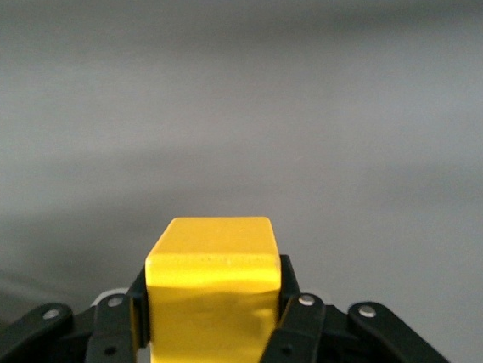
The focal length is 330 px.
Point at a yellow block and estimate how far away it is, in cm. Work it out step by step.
Position in the image: (212, 281)
Edge pixels: (147, 289), (280, 289)
Apparent span = 280 - 147 = 133 px
Actual span ≈ 4.8 cm
Depth = focal length · actual span / apparent span = 330 · 4.8 / 133 = 11.9 cm
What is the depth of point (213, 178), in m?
0.449
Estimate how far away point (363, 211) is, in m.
0.438
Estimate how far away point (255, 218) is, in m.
0.162
